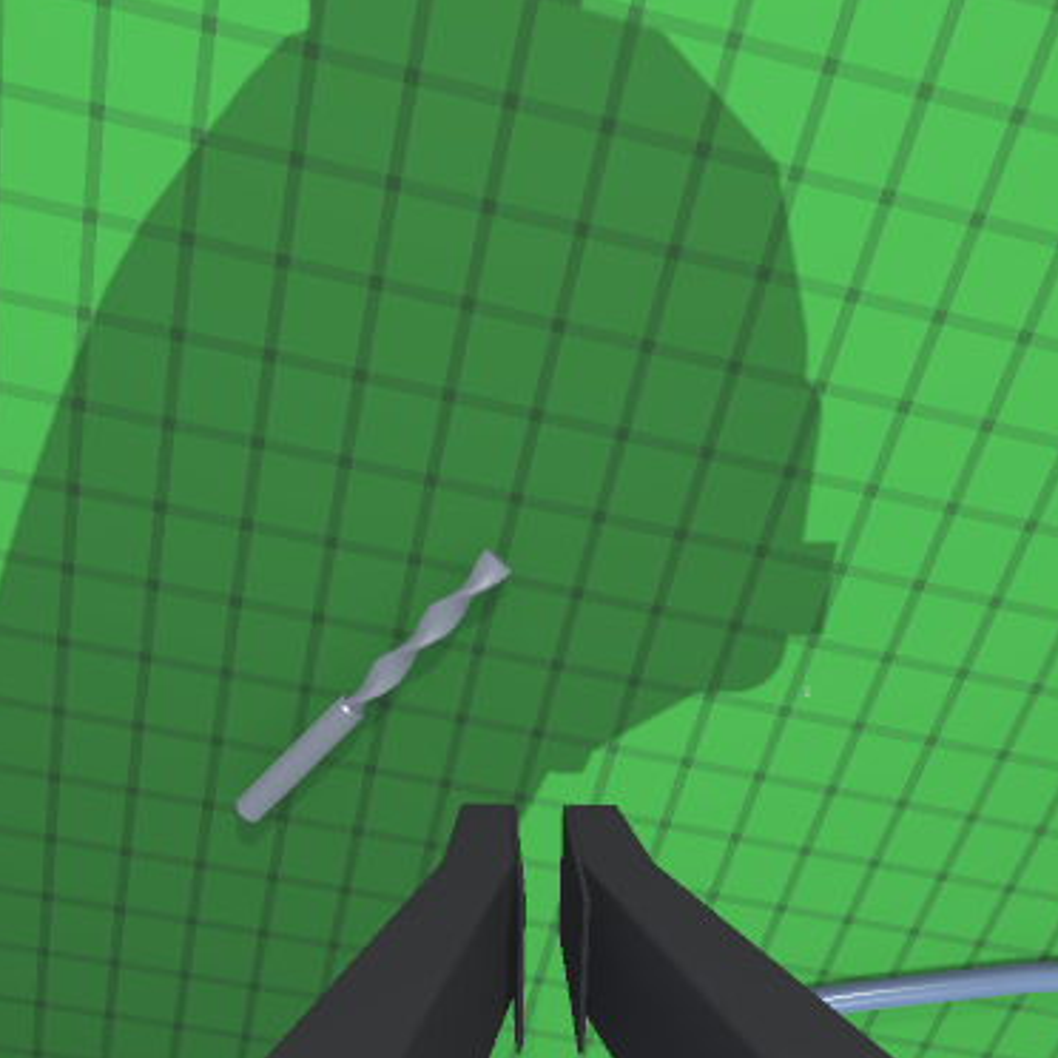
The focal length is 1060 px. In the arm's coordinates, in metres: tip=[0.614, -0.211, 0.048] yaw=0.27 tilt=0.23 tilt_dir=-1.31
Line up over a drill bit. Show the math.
Drill bit: pixel (371, 689)
Where the gripper would land: (526, 727)
Offset right in the image: about -0.026 m
Offset up in the image: about 0.009 m
Image right, in the arm's axes = (cos(yaw), sin(yaw)) = (cos(0.27), sin(0.27)) = (0.964, 0.267)
Image up, in the arm's axes = (-sin(yaw), cos(yaw)) = (-0.267, 0.964)
Move = offset right * image right + offset up * image up = -0.026 * (0.964, 0.267) + 0.009 * (-0.267, 0.964) = (-0.027, 0.002) m
Goal = tip + move = (0.614, -0.211) + (-0.027, 0.002) = (0.587, -0.209) m
Distance to move = sqrt((-0.027)^2 + 0.002^2) = 0.027 m
Already lined up (within 0.02 m)? 0.027 >= 0.02, so no
